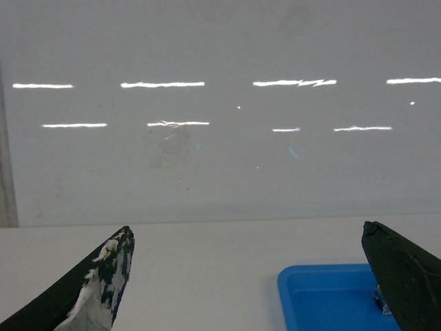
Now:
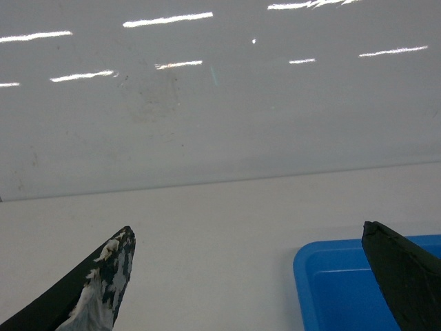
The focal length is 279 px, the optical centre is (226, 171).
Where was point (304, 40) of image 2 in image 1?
[287, 116]
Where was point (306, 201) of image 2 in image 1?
[287, 238]
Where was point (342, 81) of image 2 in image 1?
[315, 147]
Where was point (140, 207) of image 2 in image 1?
[148, 237]
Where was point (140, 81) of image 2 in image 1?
[161, 135]
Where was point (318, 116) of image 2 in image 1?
[297, 173]
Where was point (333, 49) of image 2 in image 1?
[308, 124]
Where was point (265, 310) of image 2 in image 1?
[255, 318]
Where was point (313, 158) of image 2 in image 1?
[293, 206]
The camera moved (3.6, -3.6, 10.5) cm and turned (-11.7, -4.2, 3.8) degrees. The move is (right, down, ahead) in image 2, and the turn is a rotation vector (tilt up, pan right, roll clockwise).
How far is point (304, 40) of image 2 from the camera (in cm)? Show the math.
Same point in image 1: (287, 116)
Lens distortion: small
Corrected for the turn = (287, 116) rotated by (11.7, 4.2, -3.8) degrees = (308, 47)
Disparity in y = 47 - 40 = 7 px, too small to triangulate
Depth ≈ 41.6 cm
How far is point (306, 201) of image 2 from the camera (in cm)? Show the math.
Same point in image 1: (287, 238)
Lens distortion: small
Corrected for the turn = (287, 238) rotated by (11.7, 4.2, -3.8) degrees = (309, 176)
Disparity in y = 176 - 201 = -25 px
Pixels from centre = 176 - 171 = 5 px
Depth = (focal length · move down - pixels from centre · move ahead) / disparity = (279 · (-3.6) - 5 · 10.5) / (-25) = (-1004.4 - 52.5) / (-25) = -1056.9 / (-25) = 42.3 cm
